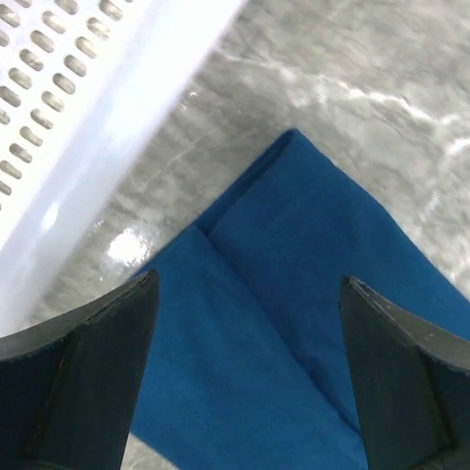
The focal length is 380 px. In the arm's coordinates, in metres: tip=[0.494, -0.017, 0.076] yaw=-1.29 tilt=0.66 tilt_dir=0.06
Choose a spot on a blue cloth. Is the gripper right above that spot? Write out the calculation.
Blue cloth: pixel (247, 389)
Where the gripper would land: (236, 246)
Gap right in the image ≈ 0.006 m
Gap up in the image ≈ -0.088 m
Image right, in the arm's axes = (cos(yaw), sin(yaw)) = (cos(-1.29), sin(-1.29)) = (0.277, -0.961)
Image up, in the arm's axes = (-sin(yaw), cos(yaw)) = (0.961, 0.277)
Move = gap right * image right + gap up * image up = 0.006 * (0.277, -0.961) + (-0.088) * (0.961, 0.277) = (-0.083, -0.030) m
Goal = tip + move = (0.494, -0.017) + (-0.083, -0.030) = (0.411, -0.047) m
Length of the move = sqrt((-0.083)^2 + (-0.030)^2) = 0.088 m
Lined up (within 0.02 m)? 0.088 >= 0.02, so no
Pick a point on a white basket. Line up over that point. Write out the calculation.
White basket: pixel (66, 85)
Where the gripper would land: (236, 246)
Gap right in the image ≈ -0.077 m
Gap up in the image ≈ 0.078 m
Image right, in the arm's axes = (cos(yaw), sin(yaw)) = (cos(-1.29), sin(-1.29)) = (0.277, -0.961)
Image up, in the arm's axes = (-sin(yaw), cos(yaw)) = (0.961, 0.277)
Move = gap right * image right + gap up * image up = -0.077 * (0.277, -0.961) + 0.078 * (0.961, 0.277) = (0.054, 0.096) m
Goal = tip + move = (0.494, -0.017) + (0.054, 0.096) = (0.548, 0.079) m
Length of the move = sqrt(0.054^2 + 0.096^2) = 0.110 m
Lined up to begin with (within 0.02 m)? 0.110 >= 0.02, so no
